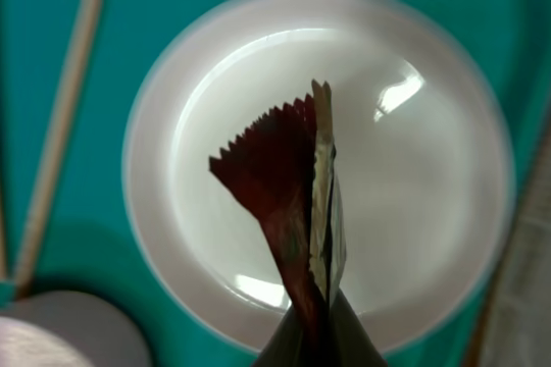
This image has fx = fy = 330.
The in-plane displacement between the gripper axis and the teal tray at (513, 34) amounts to 8 centimetres right and 7 centimetres up.
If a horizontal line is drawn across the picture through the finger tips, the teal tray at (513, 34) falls above it.
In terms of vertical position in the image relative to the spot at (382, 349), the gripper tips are further up.
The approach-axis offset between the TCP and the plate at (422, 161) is 7 centimetres.
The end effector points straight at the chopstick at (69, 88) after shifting 13 centimetres left and 5 centimetres up.
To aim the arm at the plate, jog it 5 centimetres right and 2 centimetres up.
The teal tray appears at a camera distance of 14 centimetres.
